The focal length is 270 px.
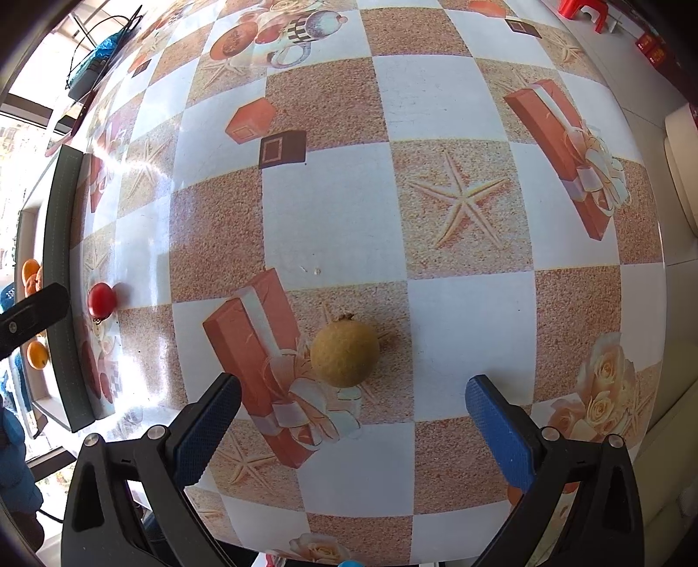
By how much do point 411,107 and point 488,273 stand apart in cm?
10.3

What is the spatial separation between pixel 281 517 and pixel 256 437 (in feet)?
0.251

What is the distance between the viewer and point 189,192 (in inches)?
5.67

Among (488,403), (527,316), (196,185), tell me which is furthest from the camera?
(196,185)

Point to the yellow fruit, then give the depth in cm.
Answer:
(345,355), 11.0 cm

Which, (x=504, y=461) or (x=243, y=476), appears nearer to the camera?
(x=504, y=461)

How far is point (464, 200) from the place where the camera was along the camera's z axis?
4.87 inches

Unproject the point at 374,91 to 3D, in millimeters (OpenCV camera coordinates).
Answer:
(14, -124, 126)

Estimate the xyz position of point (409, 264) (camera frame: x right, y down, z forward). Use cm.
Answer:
(2.8, -1.7, 13.0)

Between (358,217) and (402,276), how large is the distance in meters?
0.037

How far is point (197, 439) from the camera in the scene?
70 millimetres

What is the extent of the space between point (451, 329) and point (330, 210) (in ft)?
0.283

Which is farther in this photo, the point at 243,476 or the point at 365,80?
the point at 243,476

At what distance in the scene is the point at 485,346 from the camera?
4.96 inches

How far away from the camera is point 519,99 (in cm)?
11.3

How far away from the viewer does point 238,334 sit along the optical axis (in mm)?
143

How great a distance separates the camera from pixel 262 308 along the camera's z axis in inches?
5.53

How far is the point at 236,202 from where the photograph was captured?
0.460 feet
